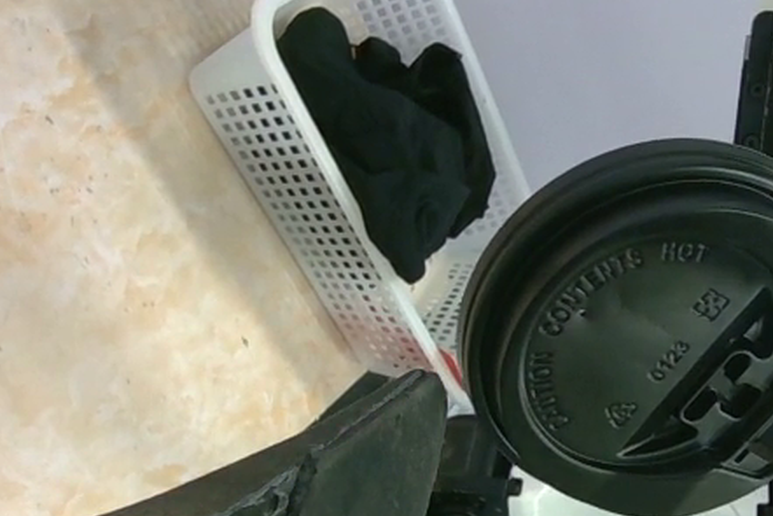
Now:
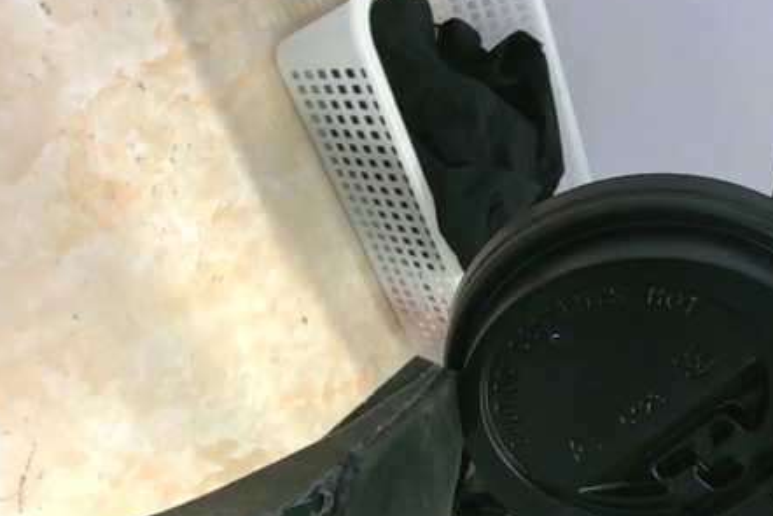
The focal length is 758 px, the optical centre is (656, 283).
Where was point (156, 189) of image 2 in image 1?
[75, 220]
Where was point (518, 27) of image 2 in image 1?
[435, 40]
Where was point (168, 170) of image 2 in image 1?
[86, 200]
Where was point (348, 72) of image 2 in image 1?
[260, 90]
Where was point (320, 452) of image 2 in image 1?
on the gripper
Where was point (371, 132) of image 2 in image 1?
[290, 147]
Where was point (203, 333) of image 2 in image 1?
[138, 359]
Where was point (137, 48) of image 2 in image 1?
[41, 82]
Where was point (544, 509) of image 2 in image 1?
moved
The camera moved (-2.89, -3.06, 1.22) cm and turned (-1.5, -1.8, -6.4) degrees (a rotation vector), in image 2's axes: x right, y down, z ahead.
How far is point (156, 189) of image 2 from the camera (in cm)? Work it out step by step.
Same point in image 1: (75, 220)
Lens distortion: too large to triangulate
Estimated depth ~ 42.7 cm
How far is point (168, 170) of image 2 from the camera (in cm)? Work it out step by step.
Same point in image 1: (86, 200)
Lens distortion: too large to triangulate
Estimated depth ~ 43.5 cm
